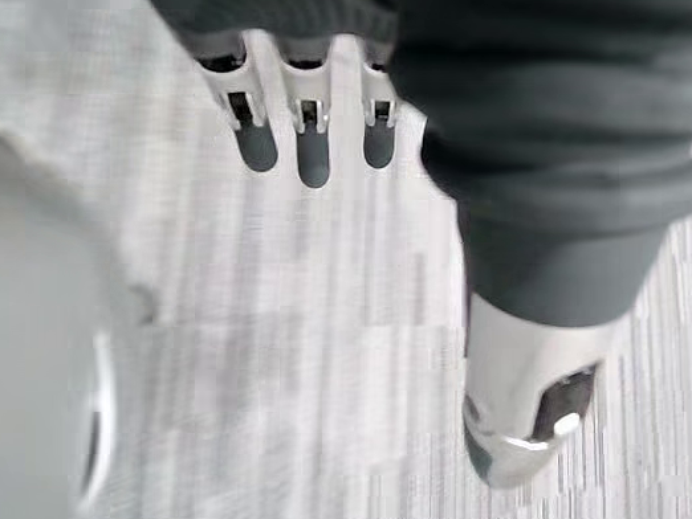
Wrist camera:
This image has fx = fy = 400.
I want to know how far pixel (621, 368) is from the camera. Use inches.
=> 44.0 in
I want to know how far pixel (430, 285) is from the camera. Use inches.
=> 31.5 in
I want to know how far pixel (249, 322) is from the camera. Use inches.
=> 24.5 in
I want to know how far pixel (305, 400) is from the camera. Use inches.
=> 26.0 in
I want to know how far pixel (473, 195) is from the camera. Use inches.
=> 2.3 in
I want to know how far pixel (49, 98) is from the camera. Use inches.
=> 20.6 in
